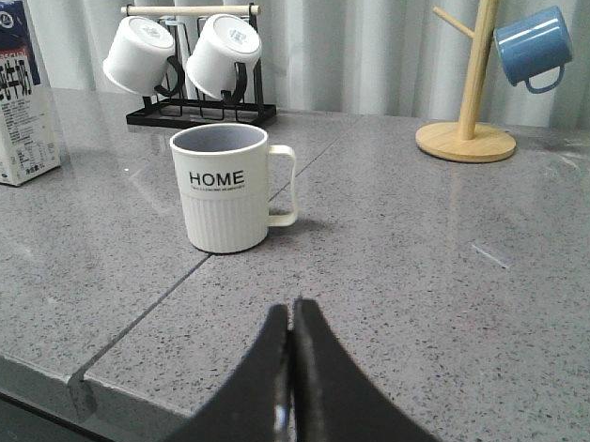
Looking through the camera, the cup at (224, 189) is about 37 centimetres away.
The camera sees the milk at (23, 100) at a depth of 53 centimetres.
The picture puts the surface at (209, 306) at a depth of 35 centimetres.
